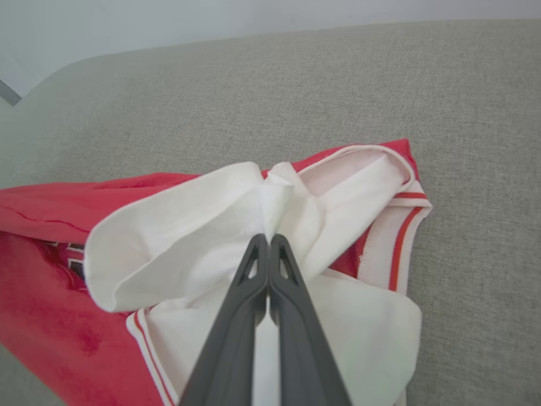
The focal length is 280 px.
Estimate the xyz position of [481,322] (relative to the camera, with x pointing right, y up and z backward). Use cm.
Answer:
(9.7, -5.5, -12.5)

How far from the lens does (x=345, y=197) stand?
132mm

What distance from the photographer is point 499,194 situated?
149 millimetres

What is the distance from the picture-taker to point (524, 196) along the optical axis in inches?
5.71

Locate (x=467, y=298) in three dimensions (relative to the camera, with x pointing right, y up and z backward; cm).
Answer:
(9.4, -4.5, -13.0)

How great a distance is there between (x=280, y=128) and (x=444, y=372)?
0.583 feet

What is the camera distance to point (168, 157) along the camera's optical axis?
0.798 ft

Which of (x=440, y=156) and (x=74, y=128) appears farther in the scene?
(x=74, y=128)

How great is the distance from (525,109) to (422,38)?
11.8cm

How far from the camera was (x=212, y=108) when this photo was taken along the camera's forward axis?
26.1cm

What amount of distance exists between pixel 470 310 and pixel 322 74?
0.681 ft

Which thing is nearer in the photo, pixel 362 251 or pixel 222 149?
pixel 362 251

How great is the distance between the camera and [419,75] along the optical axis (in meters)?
0.21

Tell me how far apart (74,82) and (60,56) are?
22.38 inches

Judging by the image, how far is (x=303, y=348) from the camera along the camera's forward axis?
6.1 centimetres

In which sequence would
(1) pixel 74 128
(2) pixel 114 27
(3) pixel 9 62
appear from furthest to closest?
(3) pixel 9 62 > (2) pixel 114 27 > (1) pixel 74 128

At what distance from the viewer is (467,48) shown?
220mm

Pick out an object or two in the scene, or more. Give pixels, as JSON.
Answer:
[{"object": "garment", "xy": [182, 243]}]
